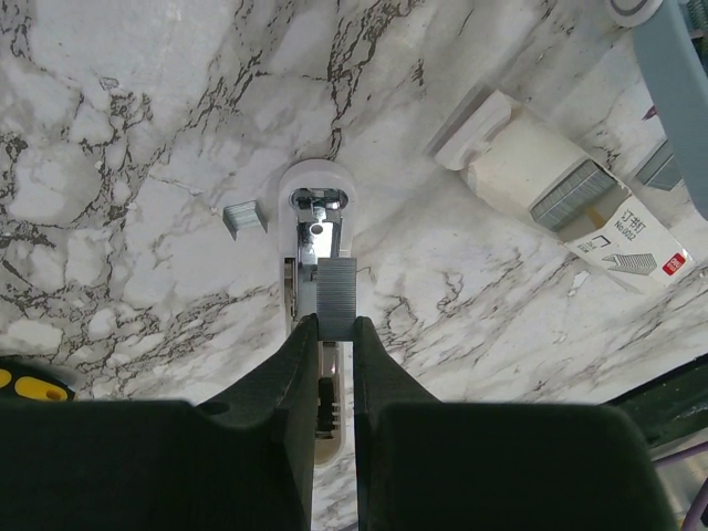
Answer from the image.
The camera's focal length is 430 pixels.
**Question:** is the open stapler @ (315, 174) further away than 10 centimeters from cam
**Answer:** yes

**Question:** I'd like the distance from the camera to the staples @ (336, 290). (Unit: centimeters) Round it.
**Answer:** 14

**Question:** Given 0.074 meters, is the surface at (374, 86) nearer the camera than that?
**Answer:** no

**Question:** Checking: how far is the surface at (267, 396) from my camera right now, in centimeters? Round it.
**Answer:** 8

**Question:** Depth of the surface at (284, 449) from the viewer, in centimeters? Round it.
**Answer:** 7

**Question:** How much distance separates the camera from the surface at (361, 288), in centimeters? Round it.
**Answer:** 20

